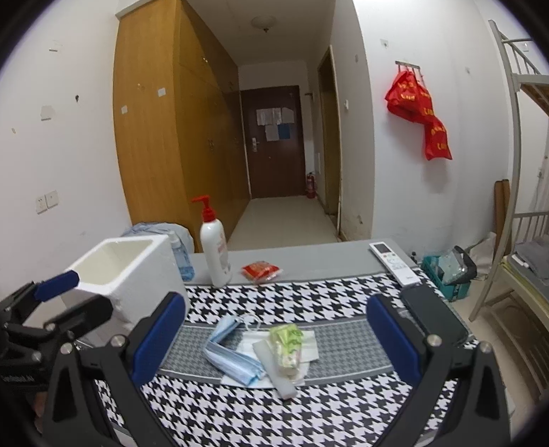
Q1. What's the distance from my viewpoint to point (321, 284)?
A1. 0.44 m

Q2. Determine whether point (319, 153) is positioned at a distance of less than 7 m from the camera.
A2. yep

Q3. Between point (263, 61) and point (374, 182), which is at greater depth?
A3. point (263, 61)

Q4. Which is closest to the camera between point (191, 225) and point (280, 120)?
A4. point (191, 225)

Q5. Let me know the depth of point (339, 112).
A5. 1.81 m

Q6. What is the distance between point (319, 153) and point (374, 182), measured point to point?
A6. 1.99 m

